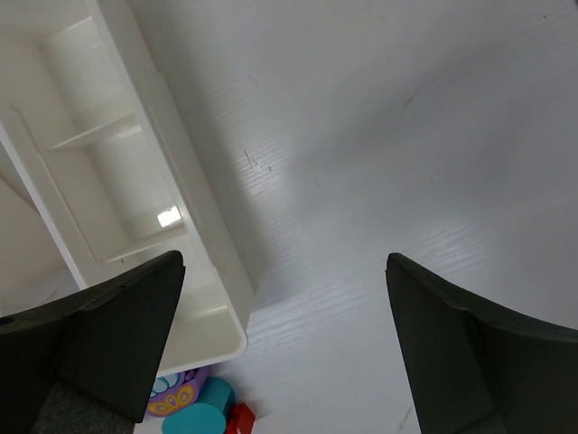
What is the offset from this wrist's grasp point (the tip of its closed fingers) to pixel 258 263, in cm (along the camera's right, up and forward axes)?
(-2.5, -2.1, 13.9)

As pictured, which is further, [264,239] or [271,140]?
[264,239]

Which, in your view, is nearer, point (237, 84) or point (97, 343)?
point (97, 343)

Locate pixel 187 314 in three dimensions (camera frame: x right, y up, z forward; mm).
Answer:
(-96, -87, 309)

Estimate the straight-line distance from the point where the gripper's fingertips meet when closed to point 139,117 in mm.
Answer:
129

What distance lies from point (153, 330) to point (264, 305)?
182 mm

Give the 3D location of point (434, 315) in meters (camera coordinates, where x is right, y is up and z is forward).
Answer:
(0.038, -0.027, 0.096)

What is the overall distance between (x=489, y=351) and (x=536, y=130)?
22.7 cm

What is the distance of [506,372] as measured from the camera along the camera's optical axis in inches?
2.50

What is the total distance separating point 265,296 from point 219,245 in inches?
2.67

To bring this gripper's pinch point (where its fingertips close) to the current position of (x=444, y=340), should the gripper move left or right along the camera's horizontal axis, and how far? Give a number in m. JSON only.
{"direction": "right", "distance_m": 0.044}

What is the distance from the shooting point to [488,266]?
267 mm

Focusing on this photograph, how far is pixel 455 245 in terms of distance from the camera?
266 millimetres

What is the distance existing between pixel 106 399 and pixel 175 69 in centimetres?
22.7

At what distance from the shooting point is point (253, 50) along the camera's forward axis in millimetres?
246

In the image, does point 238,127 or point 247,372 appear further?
point 247,372

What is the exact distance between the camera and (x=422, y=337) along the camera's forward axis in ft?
0.347

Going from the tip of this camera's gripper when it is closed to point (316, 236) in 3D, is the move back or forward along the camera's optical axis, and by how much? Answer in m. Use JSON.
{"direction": "forward", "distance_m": 0.127}

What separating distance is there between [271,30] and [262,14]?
11 mm

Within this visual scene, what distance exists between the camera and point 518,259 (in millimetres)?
263

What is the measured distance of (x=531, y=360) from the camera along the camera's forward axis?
5.7cm

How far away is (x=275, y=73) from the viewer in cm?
24.8

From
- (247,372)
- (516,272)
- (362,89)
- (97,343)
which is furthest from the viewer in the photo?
(247,372)

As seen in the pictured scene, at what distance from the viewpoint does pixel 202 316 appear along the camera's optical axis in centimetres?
30.6

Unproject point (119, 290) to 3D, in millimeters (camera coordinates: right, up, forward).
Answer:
(-50, -21, 99)

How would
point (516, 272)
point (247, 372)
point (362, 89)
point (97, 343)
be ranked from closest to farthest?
point (97, 343) → point (362, 89) → point (516, 272) → point (247, 372)

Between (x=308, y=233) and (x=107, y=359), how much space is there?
0.195 m
